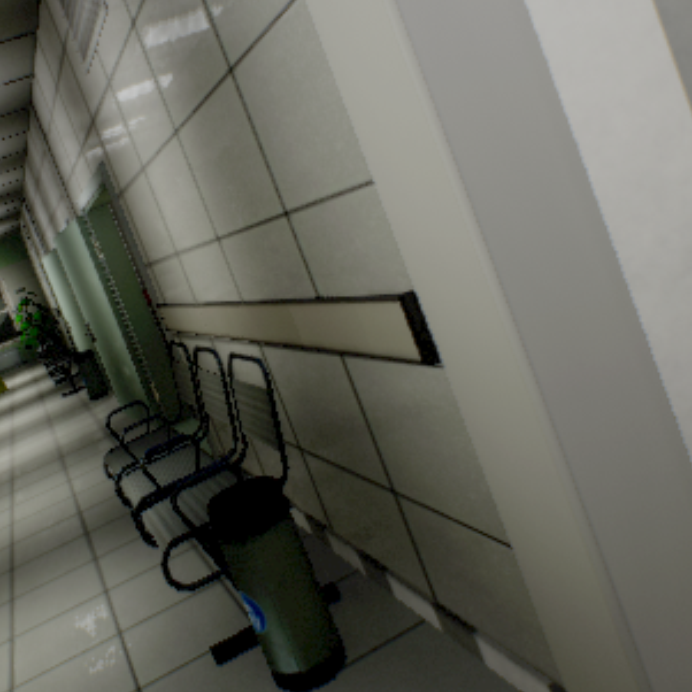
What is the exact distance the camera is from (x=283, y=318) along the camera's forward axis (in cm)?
262

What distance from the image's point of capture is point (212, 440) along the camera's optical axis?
489 cm

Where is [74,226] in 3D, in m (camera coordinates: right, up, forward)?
(-2.44, 1.07, 6.18)

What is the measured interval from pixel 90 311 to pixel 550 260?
6193 mm

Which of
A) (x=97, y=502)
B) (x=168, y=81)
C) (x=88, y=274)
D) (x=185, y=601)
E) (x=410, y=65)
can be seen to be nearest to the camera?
(x=410, y=65)

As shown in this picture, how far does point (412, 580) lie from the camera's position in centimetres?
274

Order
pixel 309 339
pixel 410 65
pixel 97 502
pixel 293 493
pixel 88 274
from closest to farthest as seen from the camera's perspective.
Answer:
pixel 410 65, pixel 309 339, pixel 293 493, pixel 97 502, pixel 88 274

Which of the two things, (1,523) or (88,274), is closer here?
(1,523)

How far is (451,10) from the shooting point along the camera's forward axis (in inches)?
58.2

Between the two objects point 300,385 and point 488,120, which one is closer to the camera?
point 488,120

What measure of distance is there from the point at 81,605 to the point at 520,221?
10.1 feet

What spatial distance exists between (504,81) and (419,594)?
179 centimetres

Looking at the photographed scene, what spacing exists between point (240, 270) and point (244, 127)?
2.53 ft

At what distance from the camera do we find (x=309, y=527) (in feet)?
11.8

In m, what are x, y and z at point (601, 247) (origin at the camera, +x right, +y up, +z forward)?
(0.50, 0.21, 1.65)

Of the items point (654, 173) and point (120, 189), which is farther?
point (120, 189)

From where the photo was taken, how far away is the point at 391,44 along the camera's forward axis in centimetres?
147

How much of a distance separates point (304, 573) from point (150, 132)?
2072 mm

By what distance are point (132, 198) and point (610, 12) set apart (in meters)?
3.16

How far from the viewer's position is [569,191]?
1.61 meters

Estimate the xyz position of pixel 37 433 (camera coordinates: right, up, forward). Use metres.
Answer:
(-3.75, -1.06, 8.48)

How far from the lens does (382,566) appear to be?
2.93m

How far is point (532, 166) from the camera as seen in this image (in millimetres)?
1572
